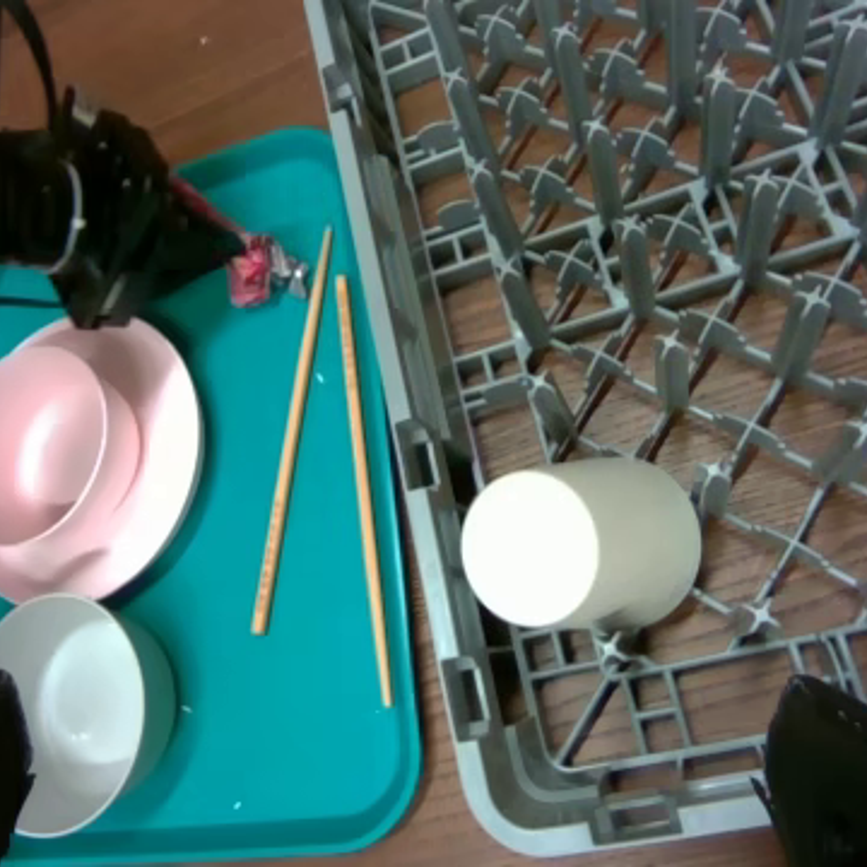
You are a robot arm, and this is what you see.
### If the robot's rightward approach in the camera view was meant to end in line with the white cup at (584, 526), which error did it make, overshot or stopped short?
stopped short

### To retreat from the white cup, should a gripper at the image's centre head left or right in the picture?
left

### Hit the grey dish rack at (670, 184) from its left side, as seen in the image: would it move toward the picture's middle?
no

